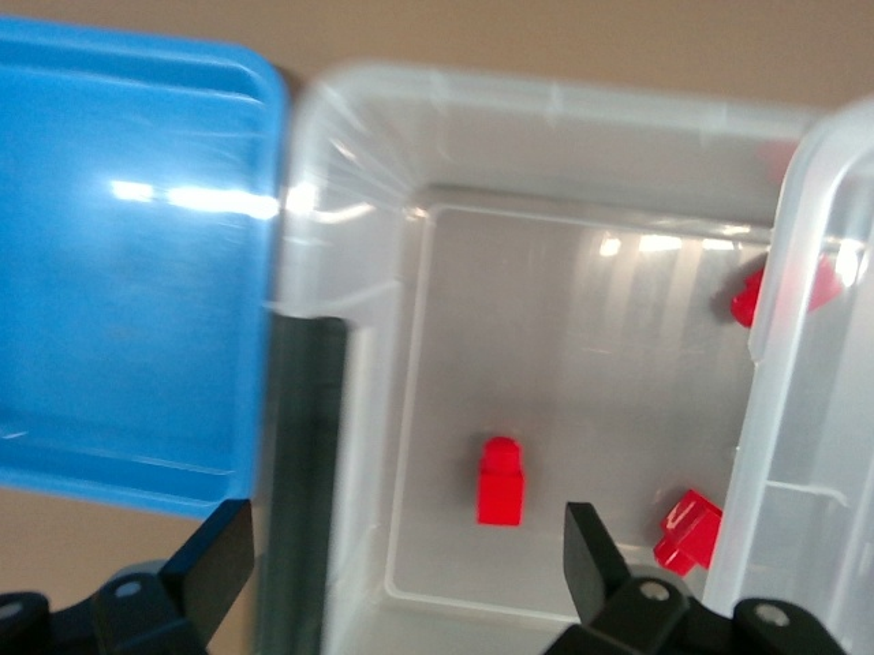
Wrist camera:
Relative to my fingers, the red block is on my right.
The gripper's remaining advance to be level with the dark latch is 56 millimetres.
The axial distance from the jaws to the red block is 191 millimetres.
